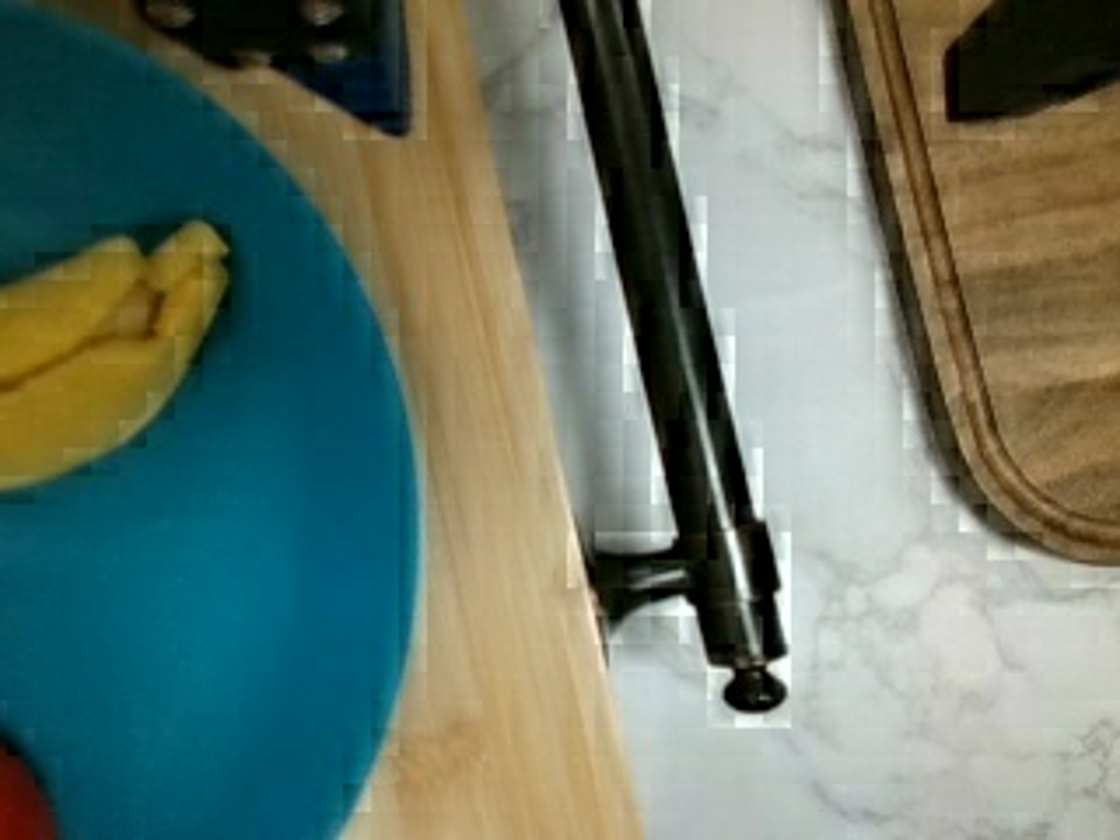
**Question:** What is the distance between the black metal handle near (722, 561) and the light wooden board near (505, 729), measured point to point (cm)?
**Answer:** About 8 cm

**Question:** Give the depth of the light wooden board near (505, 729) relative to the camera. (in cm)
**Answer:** About 25 cm

